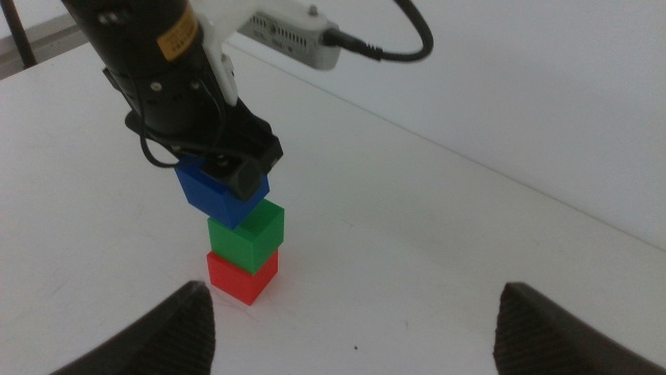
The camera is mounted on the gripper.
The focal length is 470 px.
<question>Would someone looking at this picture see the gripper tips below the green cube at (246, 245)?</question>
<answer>yes</answer>
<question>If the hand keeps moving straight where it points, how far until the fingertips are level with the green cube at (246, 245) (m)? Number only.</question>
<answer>0.279</answer>
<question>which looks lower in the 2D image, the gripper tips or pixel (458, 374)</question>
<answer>pixel (458, 374)</answer>
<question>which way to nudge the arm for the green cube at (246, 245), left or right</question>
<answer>left</answer>
